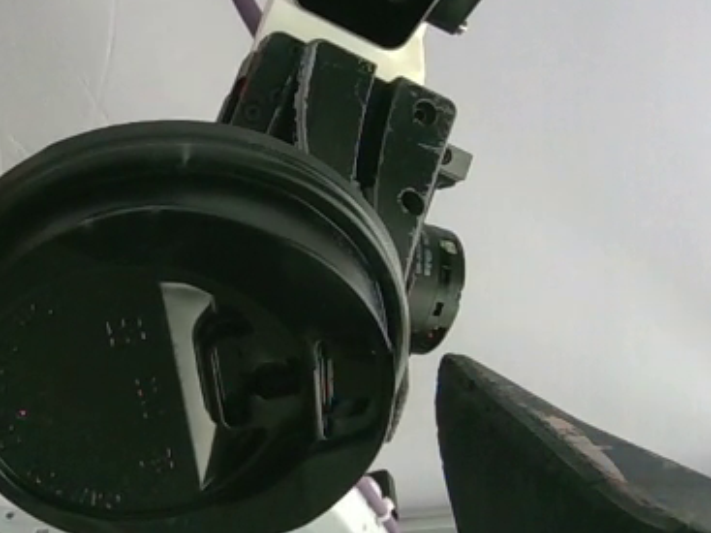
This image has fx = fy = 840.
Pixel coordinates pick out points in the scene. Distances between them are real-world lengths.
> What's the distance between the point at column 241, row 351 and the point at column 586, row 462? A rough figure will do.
6 cm
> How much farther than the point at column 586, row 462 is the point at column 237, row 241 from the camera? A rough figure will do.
3 cm
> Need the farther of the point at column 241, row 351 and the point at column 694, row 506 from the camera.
The point at column 241, row 351
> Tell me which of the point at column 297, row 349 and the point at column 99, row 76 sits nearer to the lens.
The point at column 297, row 349
